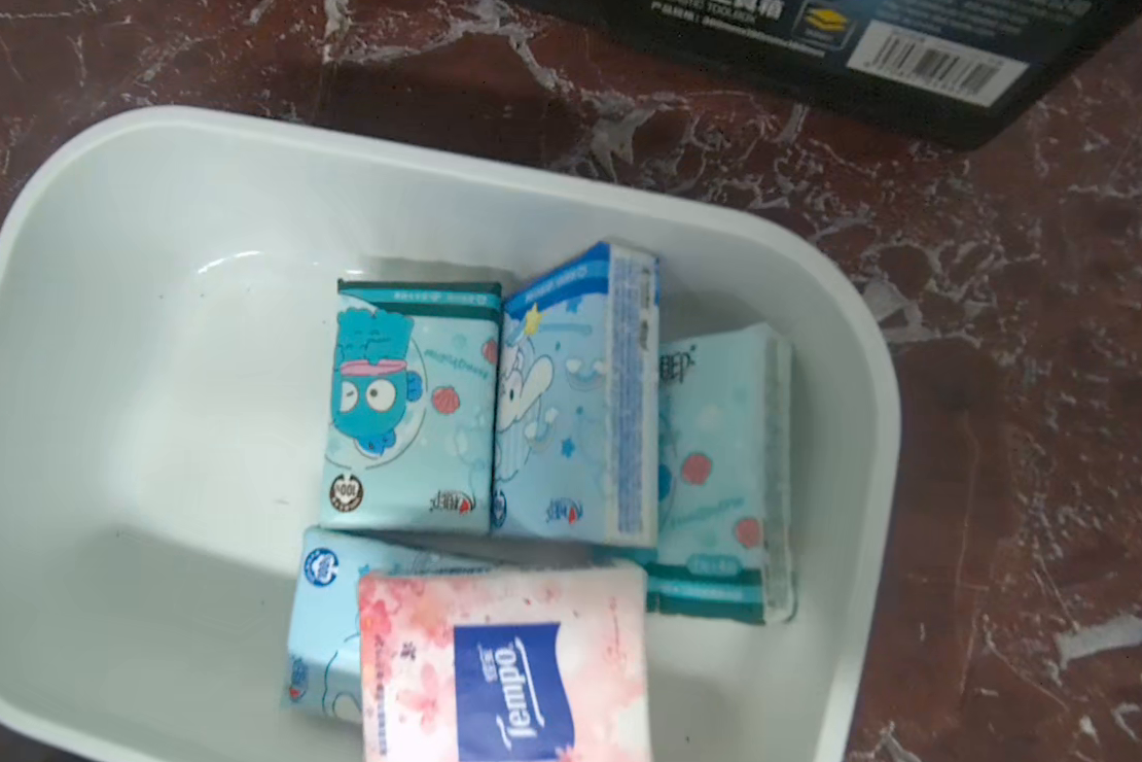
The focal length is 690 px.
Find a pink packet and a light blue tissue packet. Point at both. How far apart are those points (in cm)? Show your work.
Pink packet: pixel (499, 659), depth: about 17.5 cm
Light blue tissue packet: pixel (581, 324), depth: about 18.4 cm
Offset across the image: about 8.3 cm
Depth offset = 18.4 - 17.5 = 0.9 cm
Straight-line distance = sqrt(offset across the image^2 + depth offset^2) = sqrt(8.3^2 + 0.9^2) = 8.3 cm
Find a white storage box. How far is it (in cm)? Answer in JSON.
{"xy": [122, 483], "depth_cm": 24.9}
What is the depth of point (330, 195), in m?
0.205
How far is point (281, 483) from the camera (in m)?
0.244
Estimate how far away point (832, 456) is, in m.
0.179
